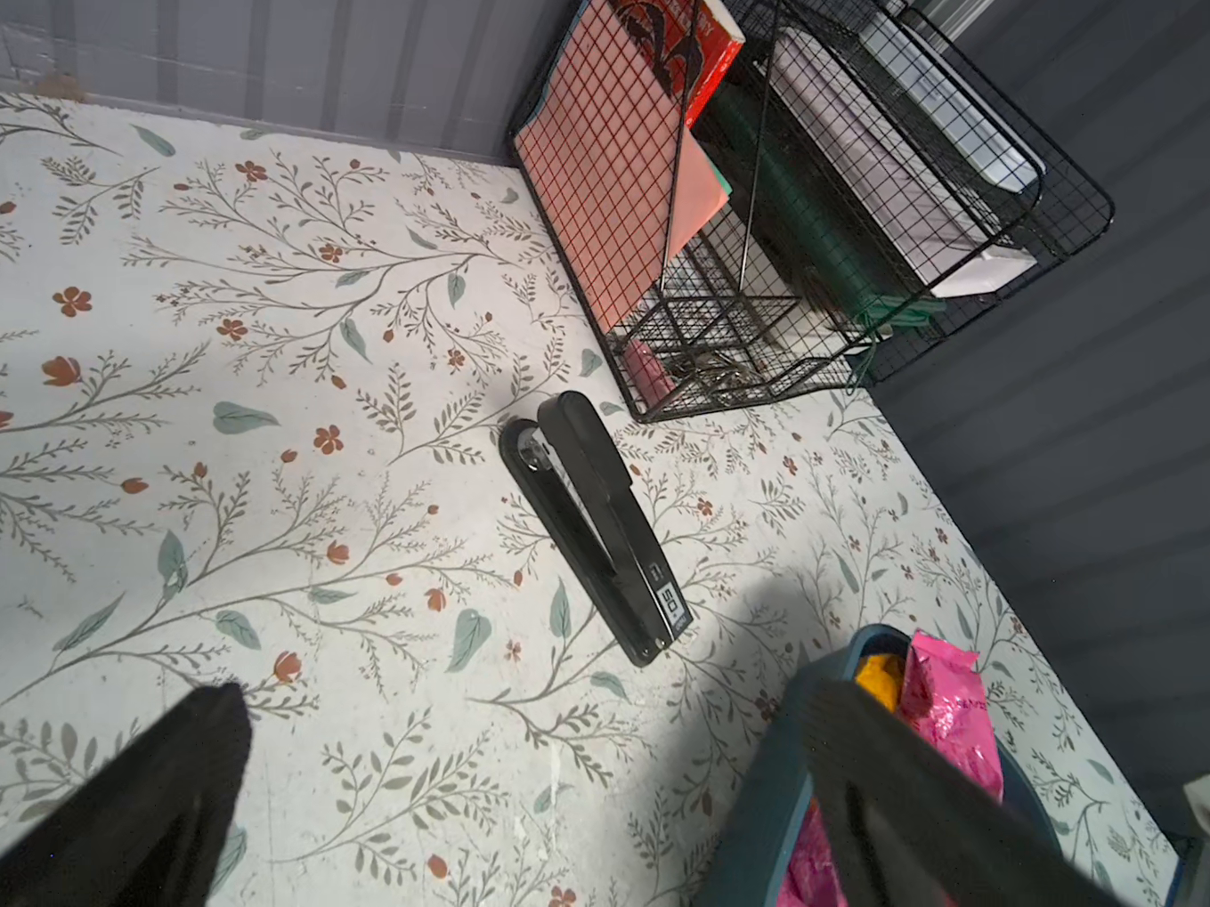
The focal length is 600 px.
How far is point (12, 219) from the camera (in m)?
0.31
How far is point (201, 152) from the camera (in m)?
0.40
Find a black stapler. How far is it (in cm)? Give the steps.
Pixel: (562, 457)
Edges: (561, 551), (640, 507)
Apparent size = sqrt((640 - 561)**2 + (551 - 507)**2) = 90 px
Actual size ~ 5.6 cm
Distance from the camera = focal length * actual size / apparent size = 600 * 5.6 / 90 = 37.3 cm
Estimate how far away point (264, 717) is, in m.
0.25
